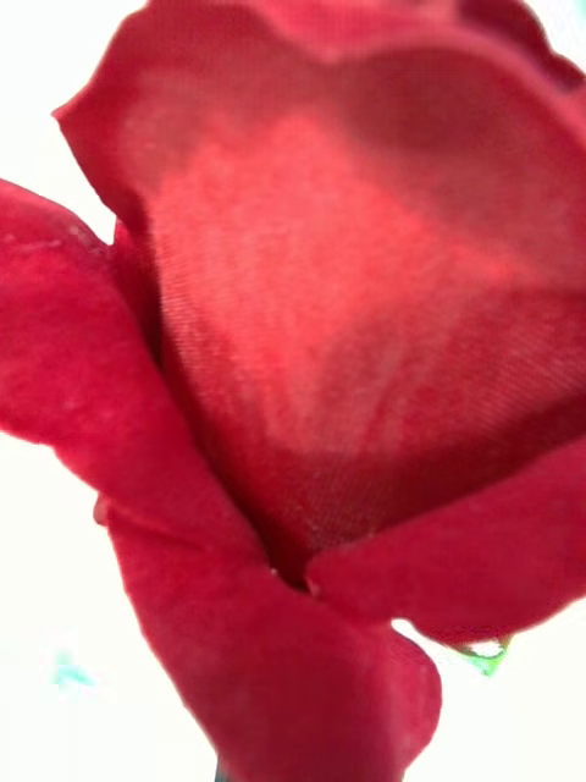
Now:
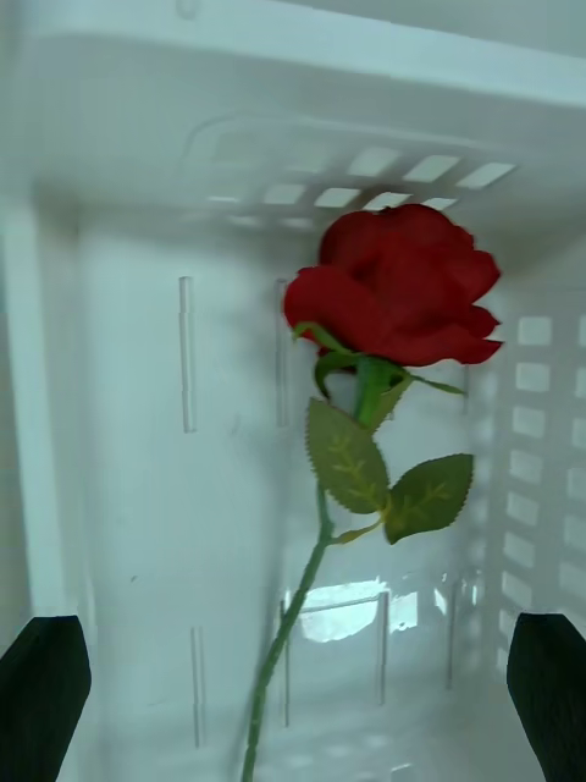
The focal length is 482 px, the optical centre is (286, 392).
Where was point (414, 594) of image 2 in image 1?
out of view
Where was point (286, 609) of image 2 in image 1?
out of view
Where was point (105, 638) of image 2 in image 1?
out of view
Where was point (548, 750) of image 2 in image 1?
out of view
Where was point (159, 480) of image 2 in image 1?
out of view
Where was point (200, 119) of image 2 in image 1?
out of view
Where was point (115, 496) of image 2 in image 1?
out of view
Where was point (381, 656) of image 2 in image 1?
out of view
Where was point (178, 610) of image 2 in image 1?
out of view
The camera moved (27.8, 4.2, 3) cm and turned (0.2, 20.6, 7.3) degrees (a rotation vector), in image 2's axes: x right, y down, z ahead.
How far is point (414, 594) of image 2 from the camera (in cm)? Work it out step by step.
In image 1: out of view, so can't triangulate
Depth: about 28.3 cm
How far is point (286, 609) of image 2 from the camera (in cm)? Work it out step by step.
In image 1: out of view, so can't triangulate
Depth: about 26.1 cm
